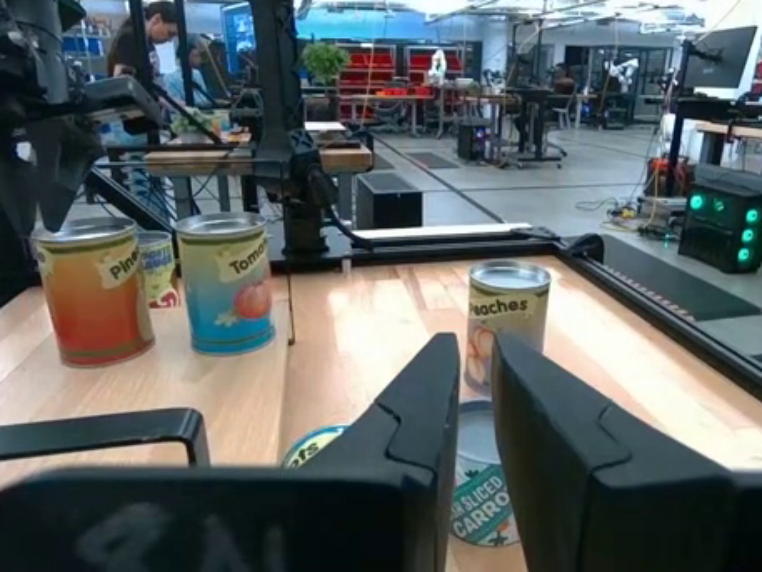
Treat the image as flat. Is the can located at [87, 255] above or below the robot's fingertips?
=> above
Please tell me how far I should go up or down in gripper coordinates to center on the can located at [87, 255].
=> down 0.068 m
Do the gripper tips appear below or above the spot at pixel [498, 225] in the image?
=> below
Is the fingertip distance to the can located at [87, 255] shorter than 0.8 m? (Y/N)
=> Y
